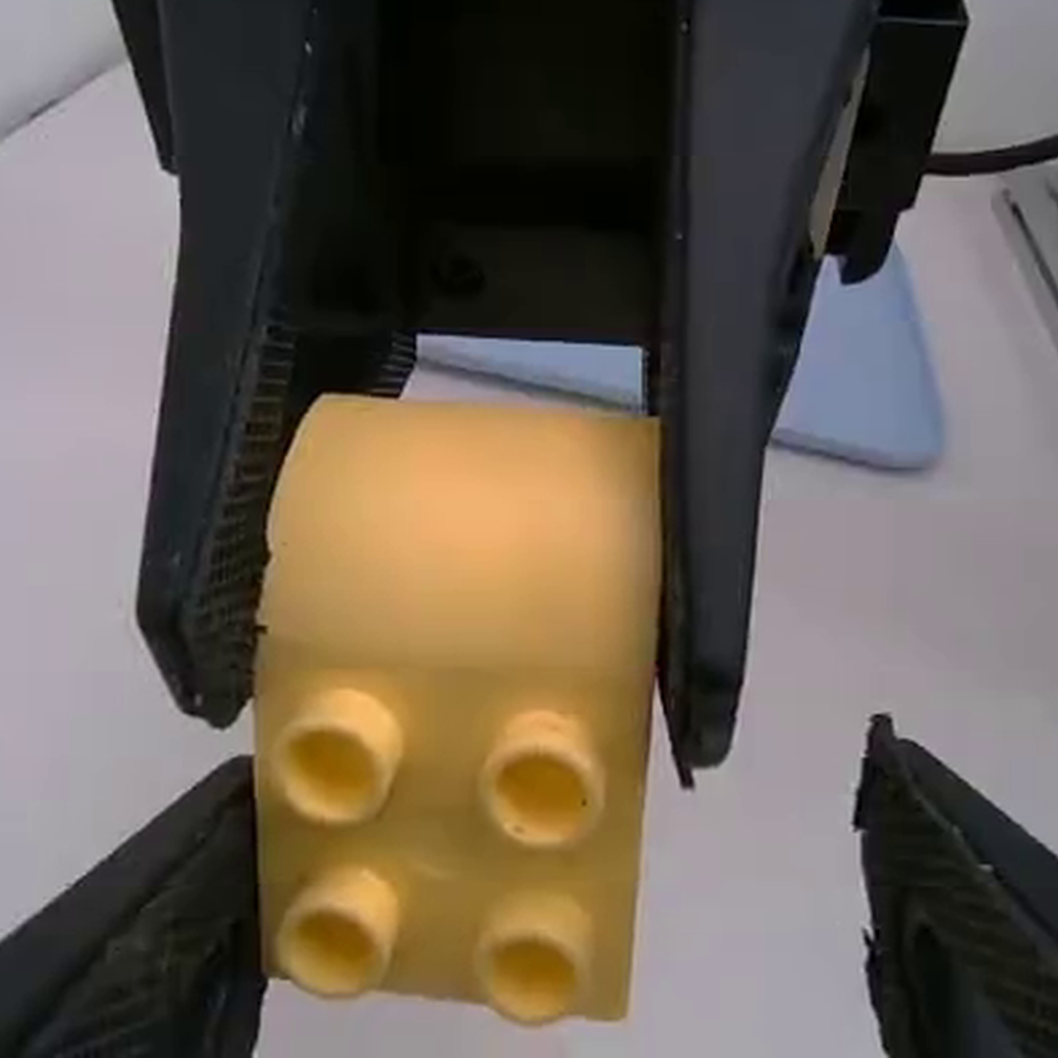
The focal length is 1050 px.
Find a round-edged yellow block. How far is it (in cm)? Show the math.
Location: (463, 549)
Endpoints: (433, 996), (472, 404)
Span in the image = √((472 - 433)² + (996 - 404)²) = 593 px
Actual span ≈ 4.7 cm
Distance from the camera = focal length × actual span / span in the image = 1050 × 4.7 / 593 = 8.3 cm
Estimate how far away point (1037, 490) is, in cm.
54.3
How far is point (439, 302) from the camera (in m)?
0.145
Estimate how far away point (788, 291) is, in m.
0.084
